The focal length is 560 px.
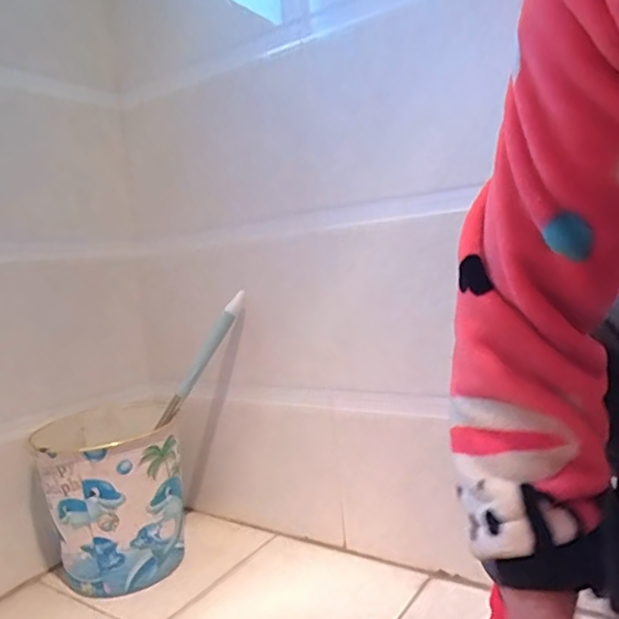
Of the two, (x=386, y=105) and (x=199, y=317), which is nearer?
(x=386, y=105)

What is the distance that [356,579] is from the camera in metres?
0.908

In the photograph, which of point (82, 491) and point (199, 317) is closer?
point (82, 491)

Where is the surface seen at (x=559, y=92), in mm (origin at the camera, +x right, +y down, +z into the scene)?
(120, -104, 271)

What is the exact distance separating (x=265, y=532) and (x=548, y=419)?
2.901 feet

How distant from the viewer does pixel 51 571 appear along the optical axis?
100.8cm

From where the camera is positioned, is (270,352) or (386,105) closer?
(386,105)

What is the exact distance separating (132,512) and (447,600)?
0.511 metres

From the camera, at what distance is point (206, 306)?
1223 mm

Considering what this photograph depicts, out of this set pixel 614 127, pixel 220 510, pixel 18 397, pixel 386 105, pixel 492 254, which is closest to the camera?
pixel 614 127

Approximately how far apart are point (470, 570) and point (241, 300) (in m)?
0.598

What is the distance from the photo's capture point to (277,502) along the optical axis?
3.606 ft

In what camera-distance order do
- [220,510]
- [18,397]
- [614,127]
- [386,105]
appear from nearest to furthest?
[614,127], [386,105], [18,397], [220,510]

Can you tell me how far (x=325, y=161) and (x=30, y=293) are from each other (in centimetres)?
55.4

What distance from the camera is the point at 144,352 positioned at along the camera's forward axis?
1.146 meters

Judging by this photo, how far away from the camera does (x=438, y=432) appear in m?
0.845

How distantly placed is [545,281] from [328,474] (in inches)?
29.27

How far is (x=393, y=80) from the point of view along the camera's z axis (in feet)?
2.772

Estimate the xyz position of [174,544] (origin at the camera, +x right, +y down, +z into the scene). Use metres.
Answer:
(-0.239, 0.414, 0.996)

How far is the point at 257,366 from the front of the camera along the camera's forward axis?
1060mm

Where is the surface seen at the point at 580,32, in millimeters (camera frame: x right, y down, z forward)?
(122, -124, 254)

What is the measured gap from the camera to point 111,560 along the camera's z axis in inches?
36.17

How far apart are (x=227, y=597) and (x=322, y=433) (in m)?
0.297
